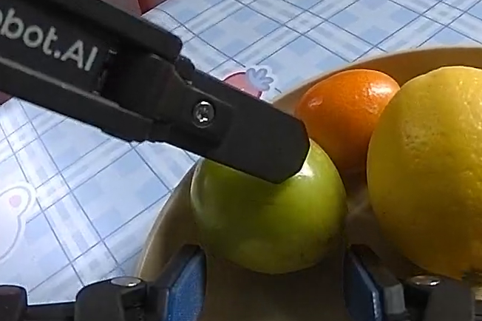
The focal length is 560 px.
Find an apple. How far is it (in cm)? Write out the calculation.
Position in the image: (267, 228)
Edge pixels: (196, 224), (345, 199)
Size in the image = sqrt((345 - 196)^2 + (224 - 199)^2) = 151 px
Actual size: about 4.4 cm
Depth = focal length * actual size / size in the image = 560 * 4.4 / 151 = 16.3 cm
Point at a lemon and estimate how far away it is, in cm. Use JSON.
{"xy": [460, 154], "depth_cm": 13.3}
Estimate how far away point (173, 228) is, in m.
0.174
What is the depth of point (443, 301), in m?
0.088
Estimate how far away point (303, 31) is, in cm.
27.8
